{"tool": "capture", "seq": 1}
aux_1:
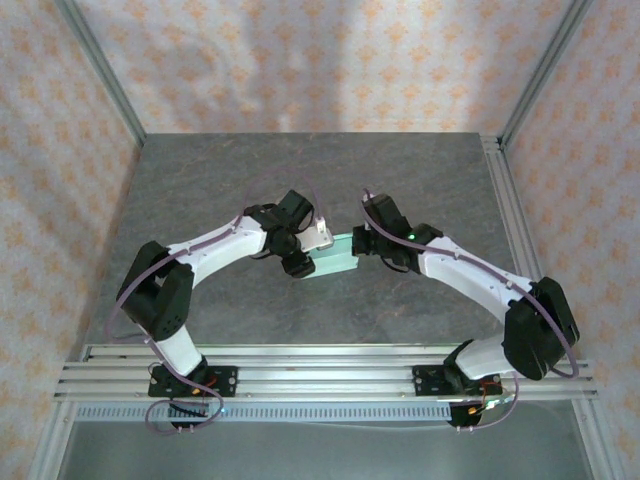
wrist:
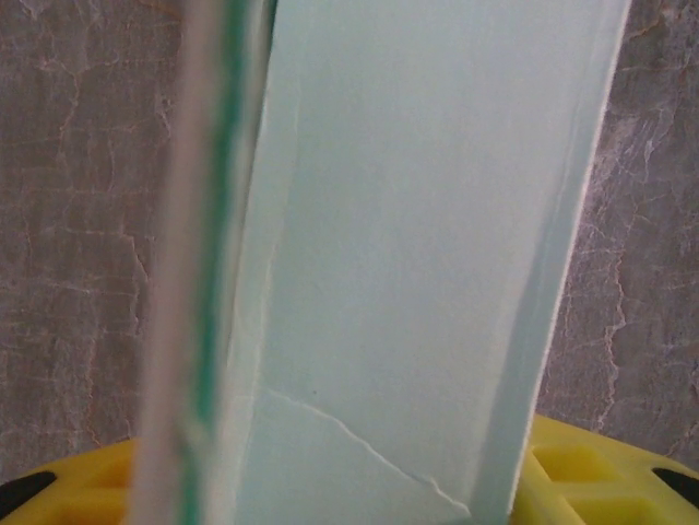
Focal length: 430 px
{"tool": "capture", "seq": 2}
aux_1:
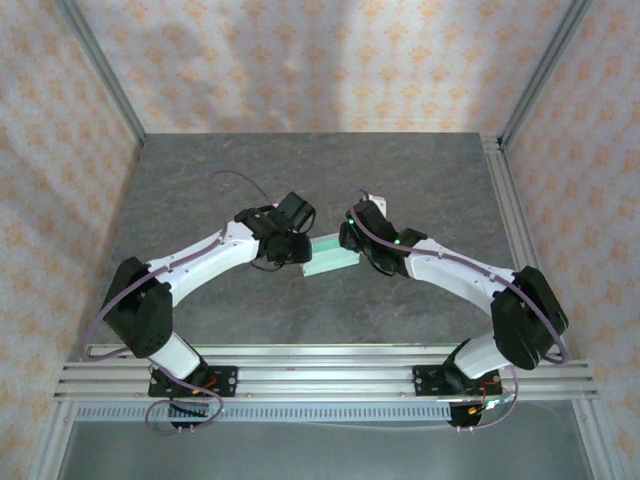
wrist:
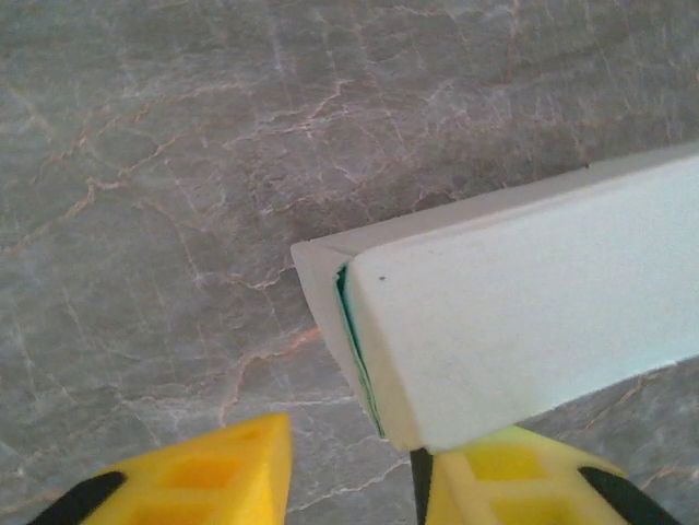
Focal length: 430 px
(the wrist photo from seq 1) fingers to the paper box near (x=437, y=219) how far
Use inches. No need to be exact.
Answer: 2
